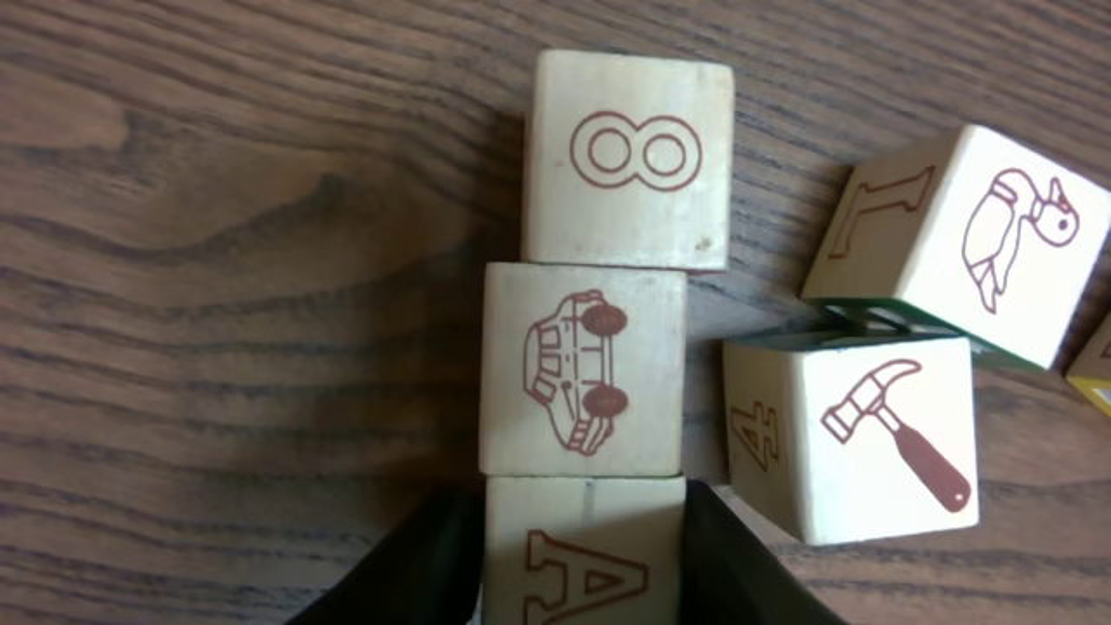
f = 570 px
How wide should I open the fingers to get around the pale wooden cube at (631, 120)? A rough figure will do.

about 3 centimetres

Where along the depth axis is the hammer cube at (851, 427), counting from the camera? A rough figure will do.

about 9 centimetres

